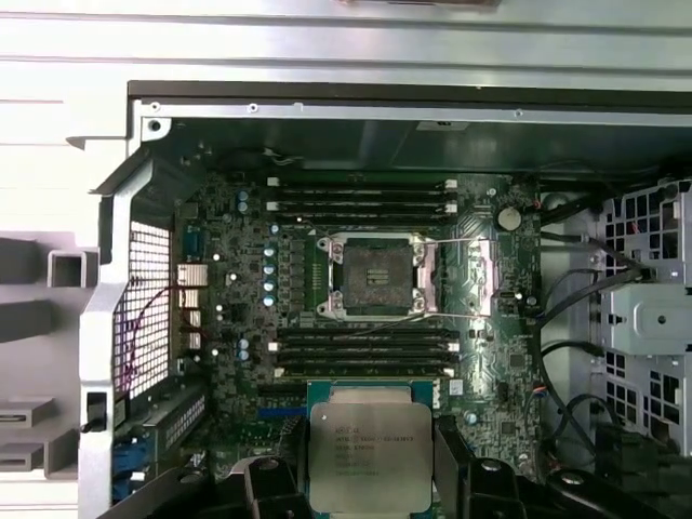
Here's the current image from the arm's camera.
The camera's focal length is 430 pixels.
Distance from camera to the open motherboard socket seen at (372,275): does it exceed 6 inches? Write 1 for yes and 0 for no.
1
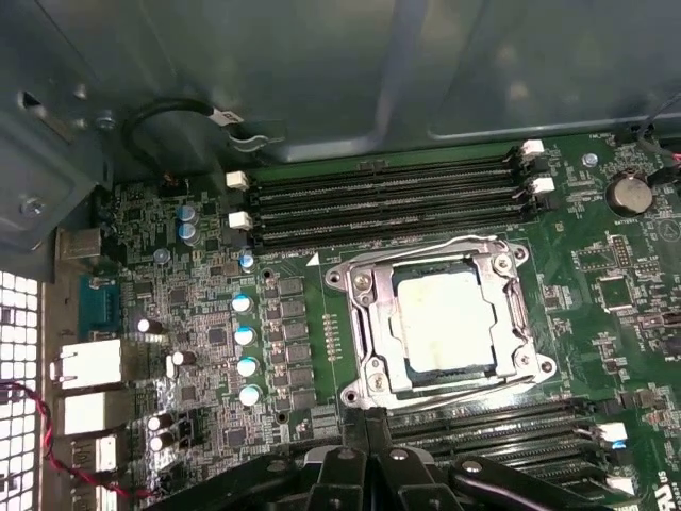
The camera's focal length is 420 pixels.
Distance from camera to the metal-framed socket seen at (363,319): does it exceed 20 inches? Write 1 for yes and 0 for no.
0
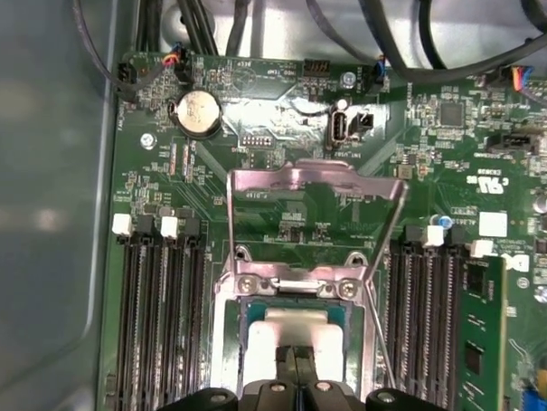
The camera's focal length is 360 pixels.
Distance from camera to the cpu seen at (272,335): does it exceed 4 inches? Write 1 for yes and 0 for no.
1
